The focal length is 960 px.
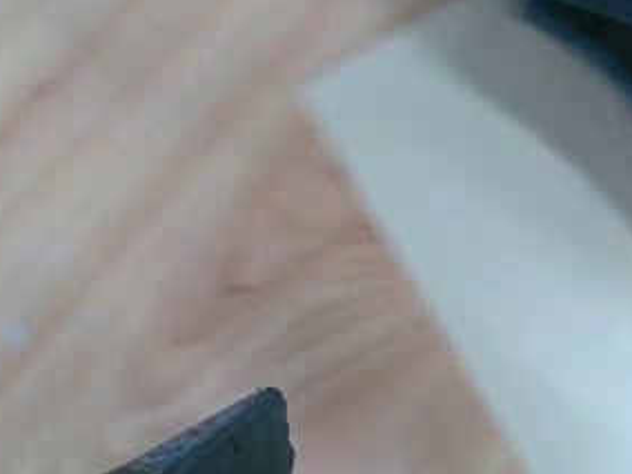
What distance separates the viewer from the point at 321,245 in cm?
25.9

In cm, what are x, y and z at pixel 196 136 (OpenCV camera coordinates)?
(-2.8, -2.5, 26.5)

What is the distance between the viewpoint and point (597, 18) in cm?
19.6

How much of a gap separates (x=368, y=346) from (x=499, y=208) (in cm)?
5.0

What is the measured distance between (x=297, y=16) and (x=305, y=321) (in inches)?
3.09

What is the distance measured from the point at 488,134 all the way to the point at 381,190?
3.1 centimetres

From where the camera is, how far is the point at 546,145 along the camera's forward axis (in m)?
0.249

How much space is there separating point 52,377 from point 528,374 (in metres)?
0.122

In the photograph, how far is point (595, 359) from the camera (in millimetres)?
246

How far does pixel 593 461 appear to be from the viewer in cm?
24.6

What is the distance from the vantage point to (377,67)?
0.257 metres

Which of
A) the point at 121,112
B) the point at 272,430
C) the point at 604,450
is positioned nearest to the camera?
the point at 272,430

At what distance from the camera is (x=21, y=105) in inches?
10.73

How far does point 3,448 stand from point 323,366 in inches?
3.31

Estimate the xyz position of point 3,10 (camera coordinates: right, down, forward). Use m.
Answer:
(-0.075, -0.056, 0.273)

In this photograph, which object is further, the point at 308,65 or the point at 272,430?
the point at 308,65

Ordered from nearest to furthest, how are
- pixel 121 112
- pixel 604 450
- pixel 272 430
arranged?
1. pixel 272 430
2. pixel 604 450
3. pixel 121 112

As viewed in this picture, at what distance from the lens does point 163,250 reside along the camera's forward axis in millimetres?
266

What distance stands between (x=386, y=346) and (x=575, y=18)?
10.2 centimetres

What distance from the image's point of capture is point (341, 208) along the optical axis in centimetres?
25.8

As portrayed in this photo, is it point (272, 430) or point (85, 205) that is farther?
point (85, 205)

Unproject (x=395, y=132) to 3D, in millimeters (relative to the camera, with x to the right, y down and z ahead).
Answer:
(21, -27, 256)
